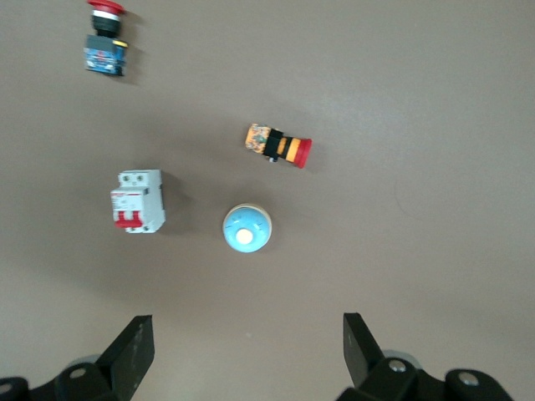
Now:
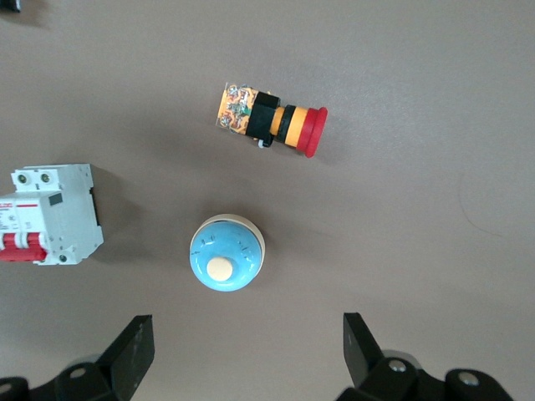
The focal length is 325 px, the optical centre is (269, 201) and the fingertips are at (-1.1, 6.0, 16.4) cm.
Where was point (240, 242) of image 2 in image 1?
[257, 220]
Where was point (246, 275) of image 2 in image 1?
[260, 241]
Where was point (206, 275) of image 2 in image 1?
[235, 240]
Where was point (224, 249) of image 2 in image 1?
[247, 224]
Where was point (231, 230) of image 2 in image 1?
[251, 213]
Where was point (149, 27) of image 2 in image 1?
[202, 85]
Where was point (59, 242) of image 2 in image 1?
[147, 218]
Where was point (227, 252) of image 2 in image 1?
[249, 226]
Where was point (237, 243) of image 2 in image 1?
[255, 221]
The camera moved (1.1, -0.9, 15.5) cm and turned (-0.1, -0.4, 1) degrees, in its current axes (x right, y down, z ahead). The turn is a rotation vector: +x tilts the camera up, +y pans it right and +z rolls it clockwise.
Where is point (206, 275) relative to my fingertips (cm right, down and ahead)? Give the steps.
Match in image 1: (235, 240)
Lens distortion: small
Without the rotation = (235, 240) rotated by (0.1, 0.4, -1) degrees = (238, 240)
Parallax in y = 240 - 275 = -35 px
Pixels from centre = 240 - 201 = 39 px
Depth = (focal length * move down - pixels from centre * move ahead) / parallax = (325 * (-0.9) - 39 * 15.5) / (-35) = (-292.5 - 604.5) / (-35) = -897 / (-35) = 25.6 cm
Right of the camera = (x - centre x) * depth / focal length = (206 - 269) * 25.6 / 325 = -5.0 cm
Down from the camera = (y - centre y) * depth / focal length = (275 - 201) * 25.6 / 325 = 5.8 cm
From the fingertips = (right, down, depth) - fingertips = (-5.0, 5.8, 25.6) - (-1.1, 6.0, 16.4) = (-3.9, -0.2, 9.2) cm
Is that point where the fingertips would close? no
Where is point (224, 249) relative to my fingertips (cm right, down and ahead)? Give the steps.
Match in image 1: (247, 224)
Lens distortion: small
Without the rotation = (247, 224) rotated by (0.1, 0.4, -1) degrees = (250, 224)
Parallax in x = 250 - 224 = 26 px
Pixels from centre = 250 - 269 = -19 px
Depth = (focal length * move right - pixels from centre * move ahead) / parallax = (325 * 1.1 - (-19) * 15.5) / 26 = (357.5 - (-294.5)) / 26 = 652 / 26 = 25.1 cm
Right of the camera = (x - centre x) * depth / focal length = (224 - 269) * 25.1 / 325 = -3.5 cm
Down from the camera = (y - centre y) * depth / focal length = (249 - 201) * 25.1 / 325 = 3.7 cm
From the fingertips = (right, down, depth) - fingertips = (-3.5, 3.7, 25.1) - (-1.1, 6.0, 16.4) = (-2.4, -2.3, 8.7) cm
Is that point where the fingertips would close? no
